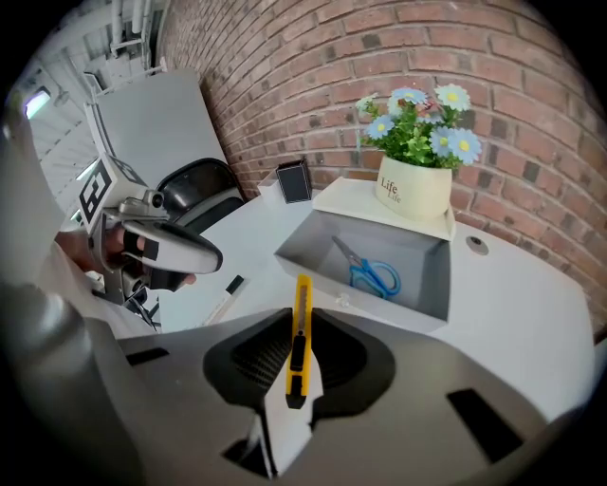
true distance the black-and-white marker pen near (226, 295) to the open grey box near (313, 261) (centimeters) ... 17.2
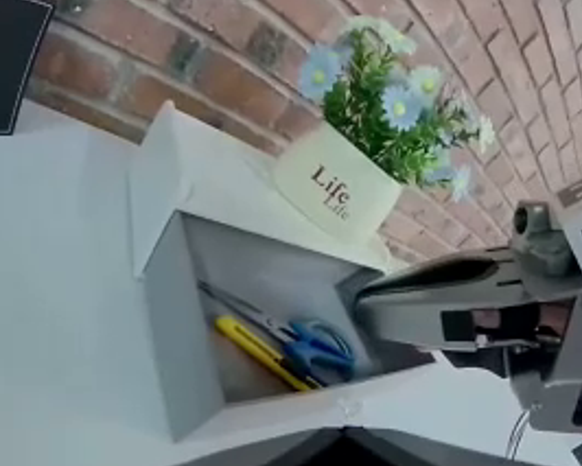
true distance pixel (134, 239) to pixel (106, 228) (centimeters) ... 2.6
